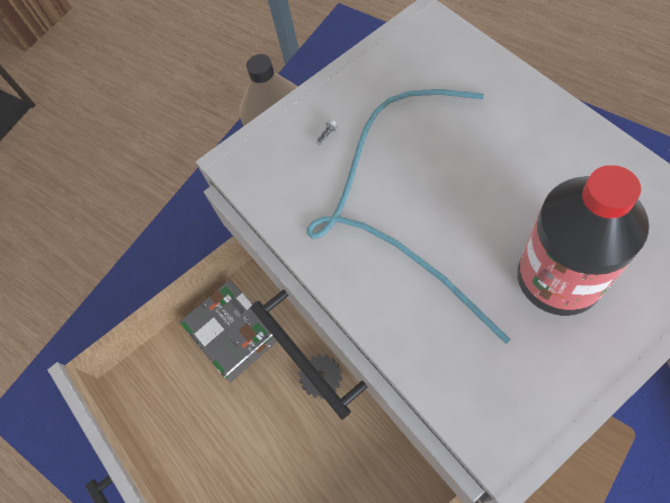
The bottle at column 582, row 240 lies at a distance from the gear at column 325, row 369 of about 33.7 cm.
The actual distance between the box at column 229, row 331 and the spot at pixel column 438, row 169 is close to 28.9 cm.
The distance from the camera to the bottle at column 582, row 240 comes out to 37.8 cm.
Looking through the camera, the gear at column 325, row 369 is about 63.9 cm away.
The spot at pixel column 478, row 230 sits 51.1 cm from the camera.
Of the spot at pixel column 438, row 169 and the box at column 229, row 331, the one with the larger depth is the box at column 229, row 331.
Seen from the camera, the spot at pixel column 114, row 497 lies at a depth of 80.4 cm.
Behind the spot at pixel column 609, row 173, at a greater camera distance, sits the spot at pixel column 476, row 481, by 9.3 cm.
